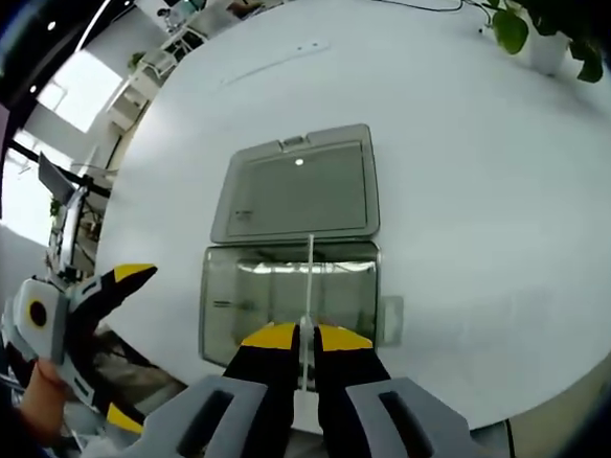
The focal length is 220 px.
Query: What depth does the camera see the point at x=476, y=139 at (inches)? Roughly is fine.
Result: 7 inches
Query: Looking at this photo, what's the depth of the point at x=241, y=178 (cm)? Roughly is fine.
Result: 24 centimeters
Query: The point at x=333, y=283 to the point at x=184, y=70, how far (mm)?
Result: 943 millimeters
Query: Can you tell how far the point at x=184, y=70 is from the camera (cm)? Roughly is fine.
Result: 61 centimeters
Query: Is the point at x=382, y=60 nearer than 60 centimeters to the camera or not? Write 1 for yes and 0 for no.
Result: 1
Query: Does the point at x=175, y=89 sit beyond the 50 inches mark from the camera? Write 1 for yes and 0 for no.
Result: 0
